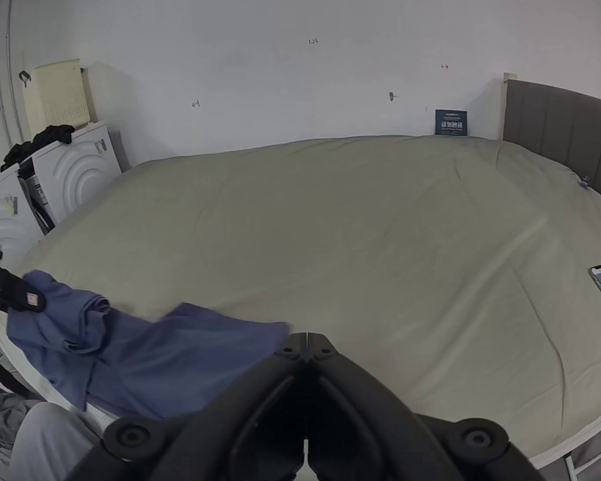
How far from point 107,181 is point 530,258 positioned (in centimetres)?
176.4

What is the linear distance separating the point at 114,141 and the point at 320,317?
1.74 m

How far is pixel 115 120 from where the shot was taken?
1.18m

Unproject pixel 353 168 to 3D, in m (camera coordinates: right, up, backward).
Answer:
(0.155, 0.209, -0.694)

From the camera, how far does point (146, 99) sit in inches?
43.18

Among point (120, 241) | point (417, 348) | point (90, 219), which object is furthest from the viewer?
point (90, 219)

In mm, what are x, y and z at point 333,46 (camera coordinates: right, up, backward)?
(137, 850, -875)

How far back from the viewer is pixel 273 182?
679mm

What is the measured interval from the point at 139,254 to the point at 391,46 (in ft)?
3.98

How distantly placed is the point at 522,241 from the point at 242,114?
47.93 inches

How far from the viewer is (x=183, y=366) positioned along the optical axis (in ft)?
0.81

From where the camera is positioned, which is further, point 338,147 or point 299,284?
point 338,147

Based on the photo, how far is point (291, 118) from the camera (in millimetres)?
1098

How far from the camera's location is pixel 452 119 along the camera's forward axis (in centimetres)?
97.2

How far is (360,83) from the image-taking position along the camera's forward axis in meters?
0.96

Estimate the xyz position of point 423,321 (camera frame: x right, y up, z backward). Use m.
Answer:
(0.152, -0.104, -0.279)

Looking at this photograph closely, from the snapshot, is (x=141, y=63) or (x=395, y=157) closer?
(x=395, y=157)

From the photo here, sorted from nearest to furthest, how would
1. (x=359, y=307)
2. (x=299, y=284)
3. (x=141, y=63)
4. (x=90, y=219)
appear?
(x=359, y=307), (x=299, y=284), (x=90, y=219), (x=141, y=63)

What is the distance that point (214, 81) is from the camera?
3.358 feet

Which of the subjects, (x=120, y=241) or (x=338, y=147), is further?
(x=338, y=147)

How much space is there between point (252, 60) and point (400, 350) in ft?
4.05

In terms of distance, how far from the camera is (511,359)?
0.20 meters

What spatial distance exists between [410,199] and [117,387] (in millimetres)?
612
